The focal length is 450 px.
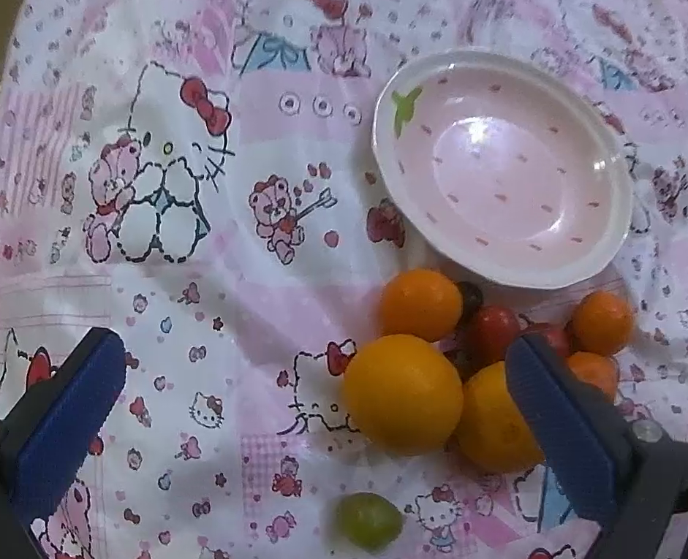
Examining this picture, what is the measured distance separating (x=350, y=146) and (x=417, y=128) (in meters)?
0.056

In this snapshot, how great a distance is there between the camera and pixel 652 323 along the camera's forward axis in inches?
10.41

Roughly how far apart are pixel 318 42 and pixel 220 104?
0.096 m

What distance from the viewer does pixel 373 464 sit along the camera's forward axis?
22.6cm

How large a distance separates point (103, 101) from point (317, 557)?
311mm

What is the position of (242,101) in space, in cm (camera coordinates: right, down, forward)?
(-6.8, -11.8, 27.9)

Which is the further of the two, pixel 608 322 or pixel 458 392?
pixel 608 322

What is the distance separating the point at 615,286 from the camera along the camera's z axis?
0.277 metres

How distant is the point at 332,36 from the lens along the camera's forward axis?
314 millimetres

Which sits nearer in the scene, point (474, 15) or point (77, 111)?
point (77, 111)

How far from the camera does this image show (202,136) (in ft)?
0.844

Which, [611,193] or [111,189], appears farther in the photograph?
[611,193]

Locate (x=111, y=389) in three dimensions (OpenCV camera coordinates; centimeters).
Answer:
(-5.5, 2.9, 9.7)

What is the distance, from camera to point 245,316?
0.764 ft

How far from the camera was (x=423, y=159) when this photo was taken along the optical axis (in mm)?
300

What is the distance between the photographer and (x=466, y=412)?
0.221 metres

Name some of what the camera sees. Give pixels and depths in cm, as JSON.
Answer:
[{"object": "bare pink plate", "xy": [505, 174], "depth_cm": 30.7}, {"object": "patterned cloth", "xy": [164, 101], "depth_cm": 25.2}]

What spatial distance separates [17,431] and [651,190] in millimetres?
419
